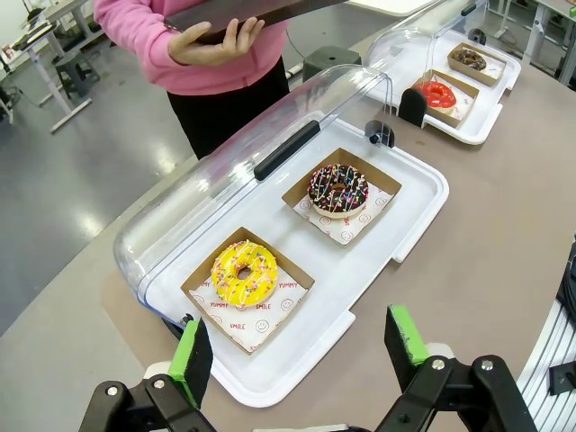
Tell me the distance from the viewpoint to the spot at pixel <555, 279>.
Approx. 398 mm
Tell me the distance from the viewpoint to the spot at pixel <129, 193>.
Approx. 1808 mm
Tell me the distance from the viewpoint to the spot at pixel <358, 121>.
Approx. 549 mm
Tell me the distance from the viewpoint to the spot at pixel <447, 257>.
Approx. 448 mm
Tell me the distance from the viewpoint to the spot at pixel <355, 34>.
Approx. 2503 mm
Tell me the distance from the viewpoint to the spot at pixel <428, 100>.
Approx. 583 mm
